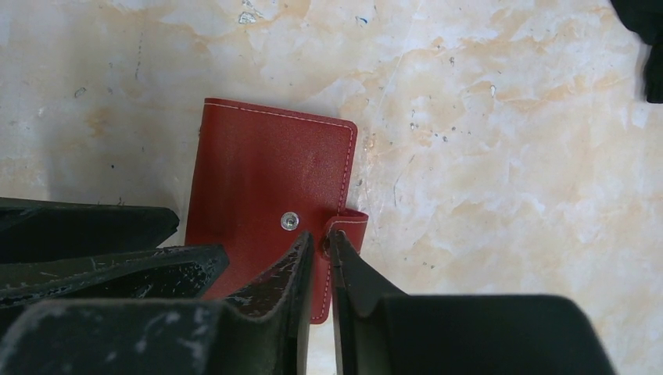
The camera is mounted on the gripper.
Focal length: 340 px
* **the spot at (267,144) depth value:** 15.9 cm
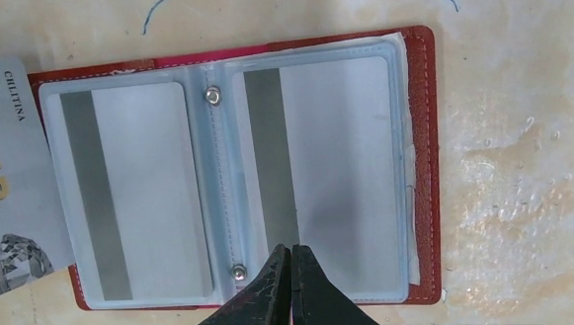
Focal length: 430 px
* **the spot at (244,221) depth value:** 16.4 cm
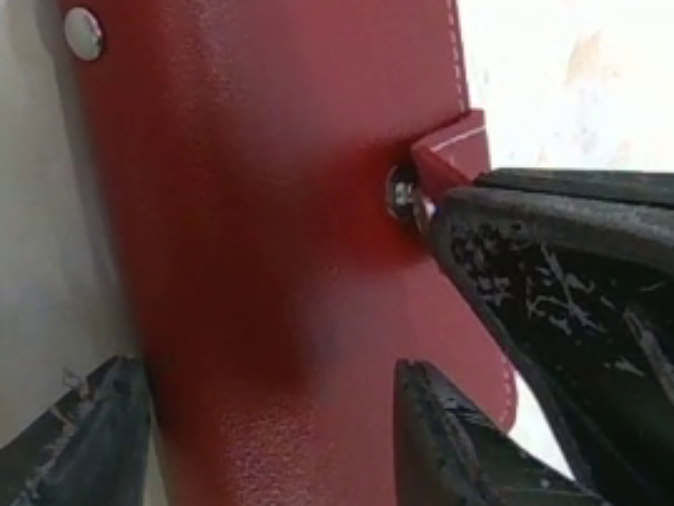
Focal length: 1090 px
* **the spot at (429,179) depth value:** 16.6 cm
